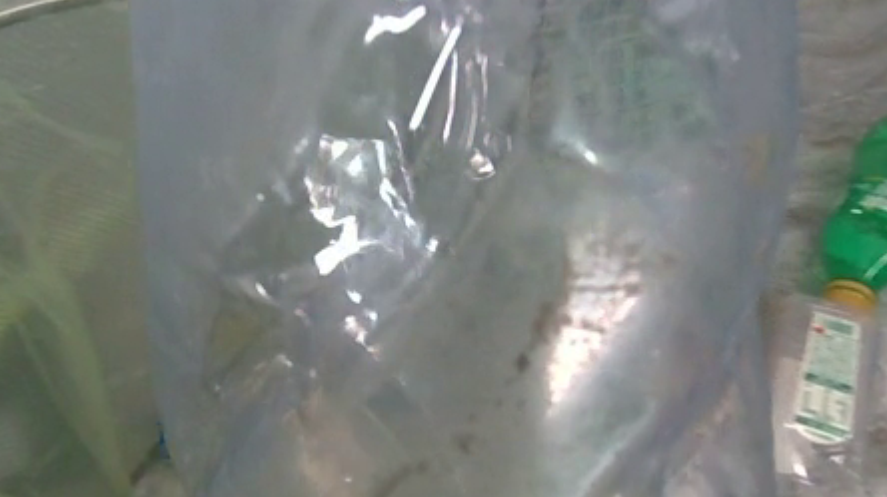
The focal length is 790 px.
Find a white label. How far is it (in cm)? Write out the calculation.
Pixel: (834, 346)
Edges: (800, 375), (856, 381)
Size in pixels = sqrt((856 - 800)^2 + (381 - 375)^2) = 56 px
True size ≈ 3.0 cm
Distance = focal length * true size / size in pixels = 790 * 3.0 / 56 = 42.3 cm
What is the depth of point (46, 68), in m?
0.26
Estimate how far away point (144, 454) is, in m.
0.43
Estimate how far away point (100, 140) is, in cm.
28.2
